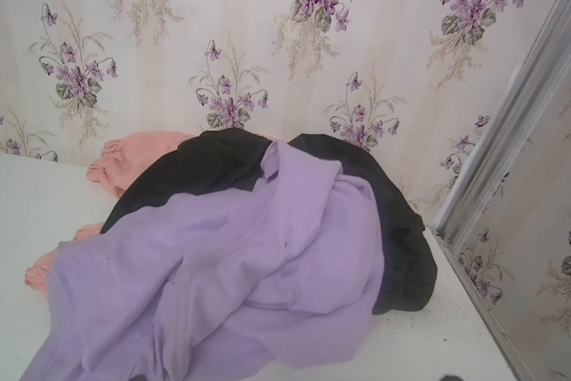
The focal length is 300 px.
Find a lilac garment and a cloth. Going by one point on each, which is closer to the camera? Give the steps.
Lilac garment: pixel (223, 281), depth ≈ 24.6 cm
Cloth: pixel (410, 276), depth ≈ 34.0 cm
Depths: 24.6 < 34.0
Answer: lilac garment
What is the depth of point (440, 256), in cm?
46.8
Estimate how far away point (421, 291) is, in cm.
34.6
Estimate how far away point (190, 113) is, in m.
0.482
